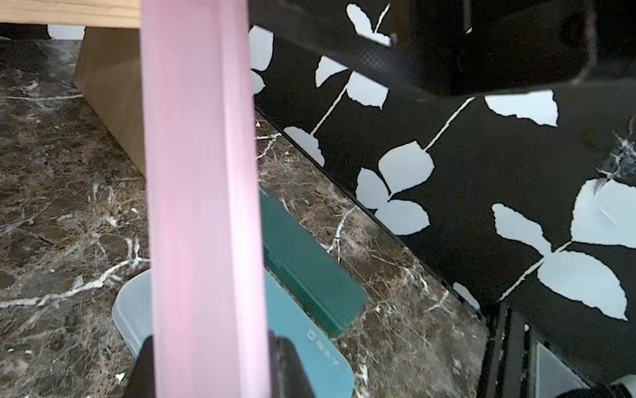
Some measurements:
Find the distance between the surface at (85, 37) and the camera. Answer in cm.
44.3 cm
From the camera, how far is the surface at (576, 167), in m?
0.657 m
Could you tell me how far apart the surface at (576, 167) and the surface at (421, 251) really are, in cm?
25.5 cm
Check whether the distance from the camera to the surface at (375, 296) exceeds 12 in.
yes
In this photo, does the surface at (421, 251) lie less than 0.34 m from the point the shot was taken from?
no
